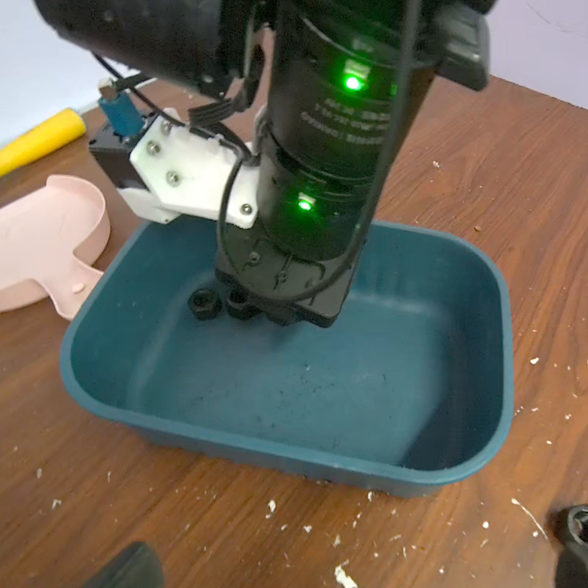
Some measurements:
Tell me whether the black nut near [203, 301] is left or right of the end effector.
Left

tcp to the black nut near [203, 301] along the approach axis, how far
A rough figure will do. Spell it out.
Twenty-three centimetres

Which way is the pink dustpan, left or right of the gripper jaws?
Left

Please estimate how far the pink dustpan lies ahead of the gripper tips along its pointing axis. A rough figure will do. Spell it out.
Twenty-seven centimetres

